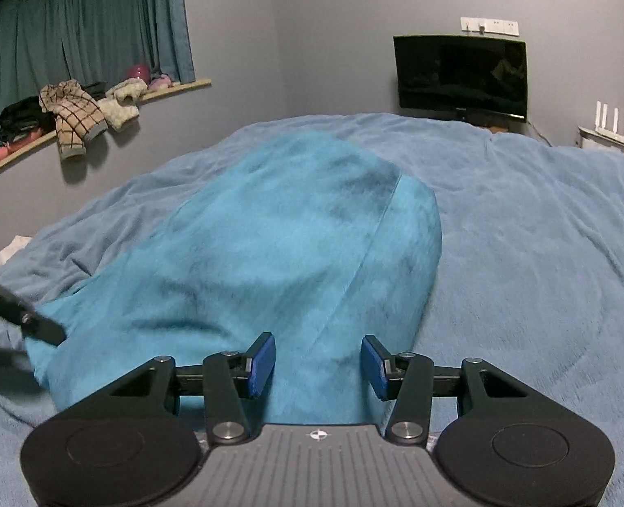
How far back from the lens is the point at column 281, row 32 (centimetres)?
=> Roughly 203.3 cm.
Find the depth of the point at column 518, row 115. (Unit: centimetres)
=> Roughly 126.8 cm.
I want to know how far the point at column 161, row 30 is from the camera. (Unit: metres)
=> Roughly 1.398 m.
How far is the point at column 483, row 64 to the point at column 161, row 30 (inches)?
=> Roughly 75.7 in.
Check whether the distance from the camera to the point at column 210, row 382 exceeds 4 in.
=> No.
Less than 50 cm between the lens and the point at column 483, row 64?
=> No.
